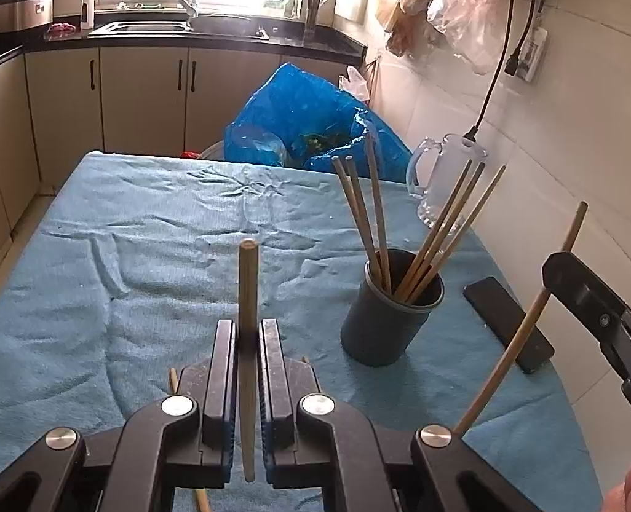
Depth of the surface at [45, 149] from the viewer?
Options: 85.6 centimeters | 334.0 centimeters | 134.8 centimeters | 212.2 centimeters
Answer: 134.8 centimeters
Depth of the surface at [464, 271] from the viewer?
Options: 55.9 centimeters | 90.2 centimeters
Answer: 55.9 centimeters
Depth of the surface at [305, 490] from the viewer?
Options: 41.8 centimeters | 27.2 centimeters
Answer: 27.2 centimeters
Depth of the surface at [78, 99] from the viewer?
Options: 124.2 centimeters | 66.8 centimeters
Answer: 124.2 centimeters
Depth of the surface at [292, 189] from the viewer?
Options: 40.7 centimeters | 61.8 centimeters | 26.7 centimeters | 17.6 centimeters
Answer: 61.8 centimeters
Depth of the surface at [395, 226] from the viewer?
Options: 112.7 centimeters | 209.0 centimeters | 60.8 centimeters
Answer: 60.8 centimeters
